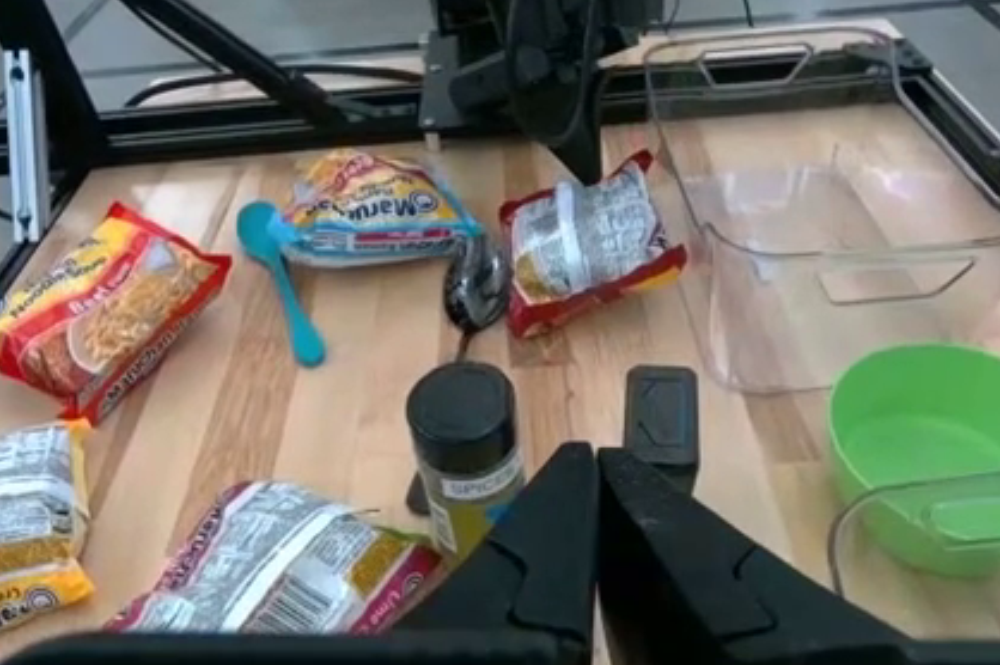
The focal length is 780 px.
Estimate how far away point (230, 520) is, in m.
0.362
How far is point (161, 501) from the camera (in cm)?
41.5
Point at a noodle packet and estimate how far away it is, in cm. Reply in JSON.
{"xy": [80, 331], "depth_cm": 45.7}
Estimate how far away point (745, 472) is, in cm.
40.5
